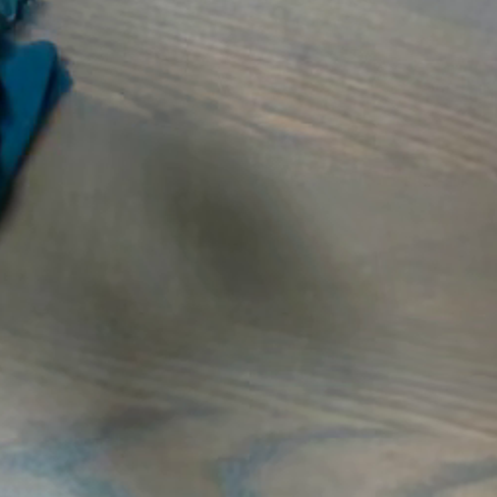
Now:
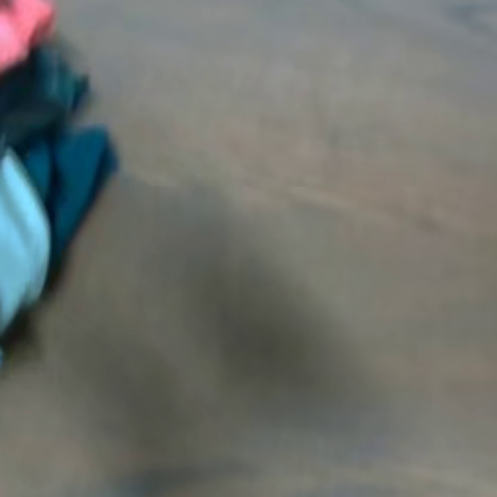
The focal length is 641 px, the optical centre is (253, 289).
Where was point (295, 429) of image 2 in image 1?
[256, 370]
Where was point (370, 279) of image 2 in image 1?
[337, 214]
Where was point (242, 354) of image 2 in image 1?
[203, 293]
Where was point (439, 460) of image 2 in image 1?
[399, 401]
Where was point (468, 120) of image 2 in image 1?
[447, 41]
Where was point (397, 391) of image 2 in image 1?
[361, 331]
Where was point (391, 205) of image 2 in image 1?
[363, 133]
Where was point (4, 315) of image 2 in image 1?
out of view
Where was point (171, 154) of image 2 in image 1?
[128, 72]
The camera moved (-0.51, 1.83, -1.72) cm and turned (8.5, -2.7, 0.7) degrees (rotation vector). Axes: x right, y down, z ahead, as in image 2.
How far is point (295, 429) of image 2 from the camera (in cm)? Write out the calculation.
Match in image 1: (256, 370)
Lens distortion: small
Corrected for the turn = (256, 370) rotated by (-8.5, 2.7, -0.7) degrees = (288, 469)
Disparity in y = 469 - 429 = 40 px
Pixels from centre = 469 - 289 = 180 px
Depth = (focal length * move down - pixels from centre * move ahead) / disparity = (641 * 1.83 - 180 * (-1.72)) / 40 = (1173.03 - (-309.6)) / 40 = 1482.63 / 40 = 37.1 cm
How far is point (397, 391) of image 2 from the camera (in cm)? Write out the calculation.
Match in image 1: (361, 331)
Lens distortion: small
Corrected for the turn = (361, 331) rotated by (-8.5, 2.7, -0.7) degrees = (396, 427)
Disparity in y = 427 - 391 = 36 px
Pixels from centre = 427 - 289 = 138 px
Depth = (focal length * move down - pixels from centre * move ahead) / disparity = (641 * 1.83 - 138 * (-1.72)) / 36 = (1173.03 - (-237.36)) / 36 = 1410.39 / 36 = 39.2 cm
